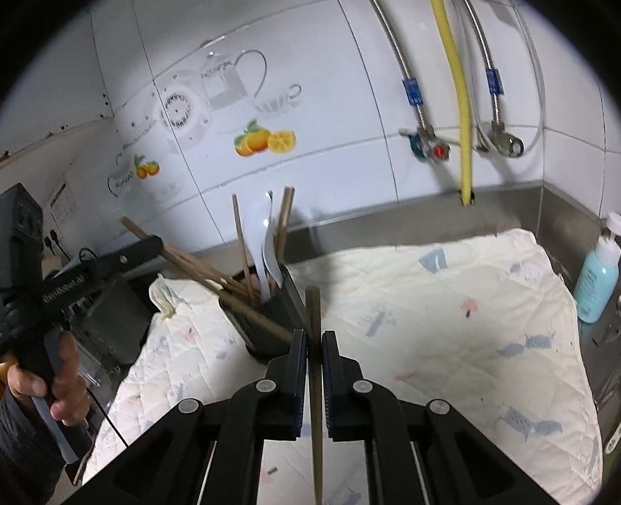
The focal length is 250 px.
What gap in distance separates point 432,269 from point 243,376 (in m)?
0.335

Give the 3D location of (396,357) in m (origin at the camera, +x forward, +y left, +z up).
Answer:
(0.278, -0.107, -0.130)

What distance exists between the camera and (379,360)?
284 millimetres

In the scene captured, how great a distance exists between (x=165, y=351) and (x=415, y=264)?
1.630ft

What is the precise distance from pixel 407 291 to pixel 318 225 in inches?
6.96

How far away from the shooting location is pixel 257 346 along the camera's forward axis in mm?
314

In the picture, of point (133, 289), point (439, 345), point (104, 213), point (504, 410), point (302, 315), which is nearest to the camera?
point (504, 410)

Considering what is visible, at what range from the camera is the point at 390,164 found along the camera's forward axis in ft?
1.187

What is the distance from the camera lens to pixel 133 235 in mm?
482

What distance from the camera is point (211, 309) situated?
0.485 m

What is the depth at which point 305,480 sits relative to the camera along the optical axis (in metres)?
0.176

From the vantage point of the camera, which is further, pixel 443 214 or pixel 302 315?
pixel 443 214

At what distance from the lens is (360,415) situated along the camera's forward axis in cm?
6.5

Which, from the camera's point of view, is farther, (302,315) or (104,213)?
(104,213)

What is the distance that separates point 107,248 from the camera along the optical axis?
1.676ft

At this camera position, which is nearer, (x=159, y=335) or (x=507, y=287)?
(x=507, y=287)

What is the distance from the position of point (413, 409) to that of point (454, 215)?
0.384 metres

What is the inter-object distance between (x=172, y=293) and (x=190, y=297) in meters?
0.050

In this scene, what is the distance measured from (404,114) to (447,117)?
7.0cm

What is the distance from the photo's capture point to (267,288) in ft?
1.098

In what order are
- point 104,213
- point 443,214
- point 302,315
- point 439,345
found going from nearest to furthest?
point 439,345 < point 302,315 < point 443,214 < point 104,213

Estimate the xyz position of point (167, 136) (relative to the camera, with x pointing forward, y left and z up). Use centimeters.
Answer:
(35.8, 25.4, 21.2)

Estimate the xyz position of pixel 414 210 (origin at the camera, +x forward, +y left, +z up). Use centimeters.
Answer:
(37.2, -16.6, 7.0)
